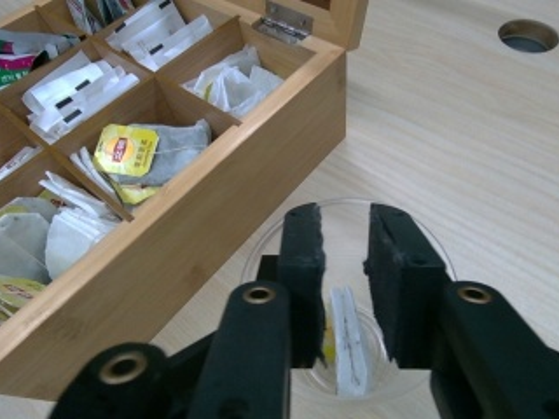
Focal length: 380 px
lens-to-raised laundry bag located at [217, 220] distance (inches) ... no raised laundry bag in this image
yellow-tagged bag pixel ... [145, 151]
